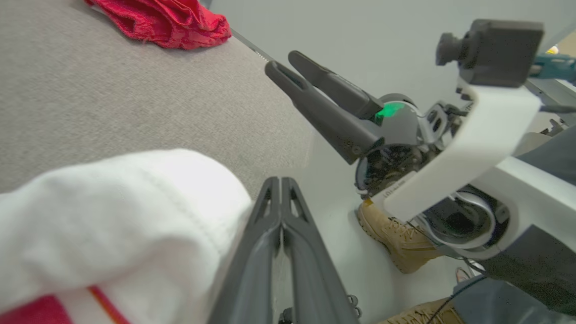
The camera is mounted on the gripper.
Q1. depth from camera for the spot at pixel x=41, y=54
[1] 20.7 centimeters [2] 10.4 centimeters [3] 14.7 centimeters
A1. 1

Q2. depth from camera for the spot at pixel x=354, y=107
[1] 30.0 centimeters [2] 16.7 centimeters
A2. 2

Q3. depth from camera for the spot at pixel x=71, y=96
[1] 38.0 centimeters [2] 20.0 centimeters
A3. 2

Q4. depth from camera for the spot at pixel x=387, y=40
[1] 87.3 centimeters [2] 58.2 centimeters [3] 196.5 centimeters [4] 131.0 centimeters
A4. 1

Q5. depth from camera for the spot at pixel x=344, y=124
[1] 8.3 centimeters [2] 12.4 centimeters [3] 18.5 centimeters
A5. 2

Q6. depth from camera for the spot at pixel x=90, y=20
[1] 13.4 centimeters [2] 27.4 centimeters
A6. 2

